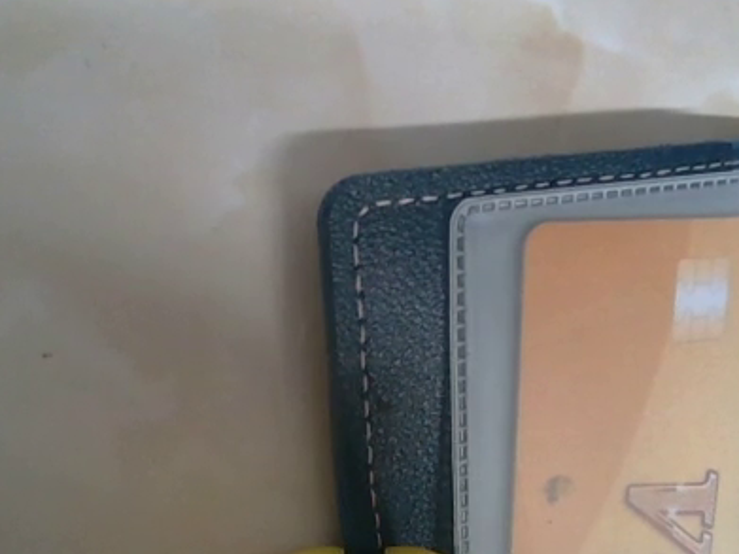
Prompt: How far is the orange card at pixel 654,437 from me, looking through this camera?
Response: ~108 mm

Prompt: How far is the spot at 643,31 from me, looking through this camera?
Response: ~102 mm

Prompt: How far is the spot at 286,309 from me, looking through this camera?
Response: ~86 mm

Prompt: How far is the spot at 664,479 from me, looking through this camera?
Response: ~110 mm

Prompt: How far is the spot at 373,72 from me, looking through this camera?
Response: ~87 mm

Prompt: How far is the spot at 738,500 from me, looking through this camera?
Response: ~117 mm

